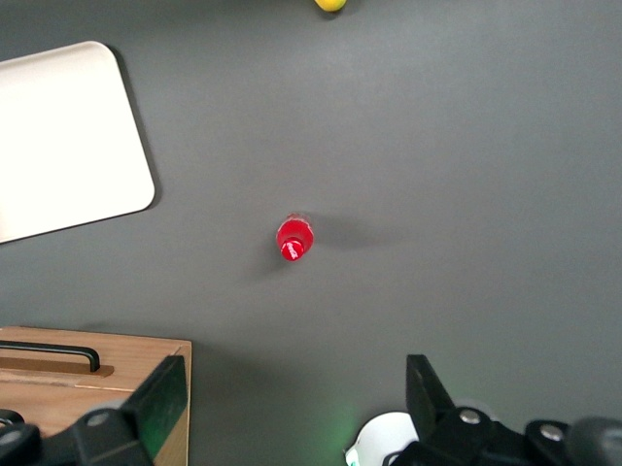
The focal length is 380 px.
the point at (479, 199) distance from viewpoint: 628 millimeters.
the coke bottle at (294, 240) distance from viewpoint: 469 millimeters.
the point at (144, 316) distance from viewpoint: 649 millimeters.
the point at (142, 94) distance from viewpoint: 587 millimeters.
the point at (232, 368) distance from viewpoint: 668 millimeters.
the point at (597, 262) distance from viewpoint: 651 millimeters.
